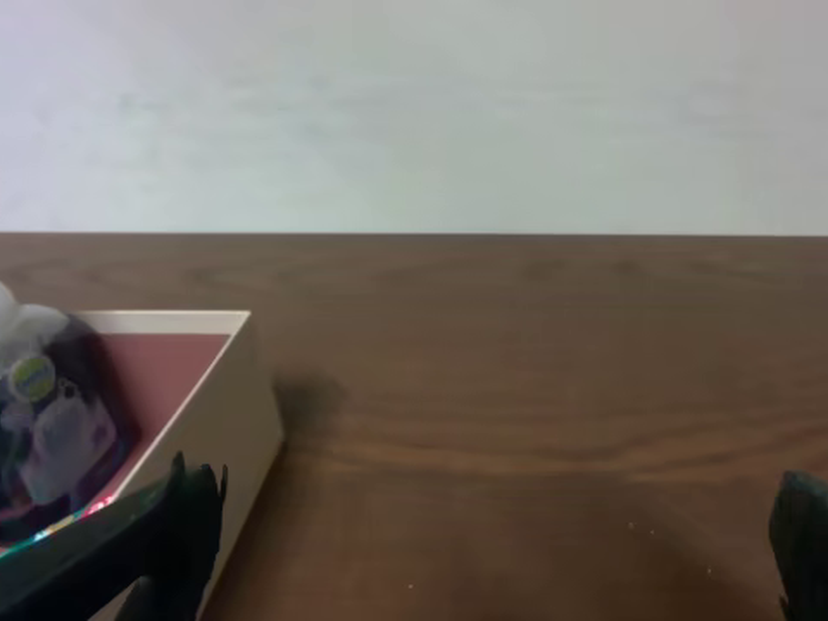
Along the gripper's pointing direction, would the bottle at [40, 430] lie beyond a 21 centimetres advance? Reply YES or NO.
NO
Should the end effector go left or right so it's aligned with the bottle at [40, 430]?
left
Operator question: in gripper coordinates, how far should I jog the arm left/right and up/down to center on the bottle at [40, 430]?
22.6 centimetres left, 9.8 centimetres down
